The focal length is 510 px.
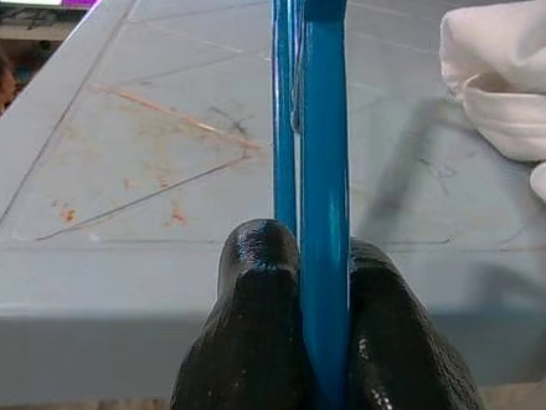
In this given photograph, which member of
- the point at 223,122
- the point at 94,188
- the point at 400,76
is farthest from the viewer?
the point at 400,76

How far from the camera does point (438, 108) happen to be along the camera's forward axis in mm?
304

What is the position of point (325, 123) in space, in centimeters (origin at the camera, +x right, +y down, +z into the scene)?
(0.7, -1.1, 6.9)

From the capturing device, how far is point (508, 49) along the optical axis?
0.817ft

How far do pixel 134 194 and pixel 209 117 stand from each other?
0.079 metres

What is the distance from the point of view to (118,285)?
0.165 m

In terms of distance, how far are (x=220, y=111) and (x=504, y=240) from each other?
158mm

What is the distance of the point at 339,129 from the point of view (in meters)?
0.069

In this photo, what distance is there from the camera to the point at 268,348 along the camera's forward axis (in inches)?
2.37

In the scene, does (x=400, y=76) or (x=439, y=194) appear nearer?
(x=439, y=194)

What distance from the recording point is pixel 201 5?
0.465 m

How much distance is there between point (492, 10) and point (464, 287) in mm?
162

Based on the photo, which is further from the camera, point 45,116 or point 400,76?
point 400,76

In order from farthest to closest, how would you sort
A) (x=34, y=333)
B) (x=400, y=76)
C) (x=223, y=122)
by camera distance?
(x=400, y=76) → (x=223, y=122) → (x=34, y=333)

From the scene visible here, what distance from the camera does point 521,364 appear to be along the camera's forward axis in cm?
18.4

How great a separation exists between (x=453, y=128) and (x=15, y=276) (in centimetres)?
23.0

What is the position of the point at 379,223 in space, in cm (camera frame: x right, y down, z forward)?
(4.3, 0.8, 20.7)

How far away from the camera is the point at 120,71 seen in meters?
0.316

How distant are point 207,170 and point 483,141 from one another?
0.151 metres

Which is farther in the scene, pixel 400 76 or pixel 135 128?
pixel 400 76

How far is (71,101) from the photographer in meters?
0.276

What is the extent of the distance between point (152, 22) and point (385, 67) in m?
0.189

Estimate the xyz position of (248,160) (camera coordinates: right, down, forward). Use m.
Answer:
(-0.011, -0.020, 0.237)
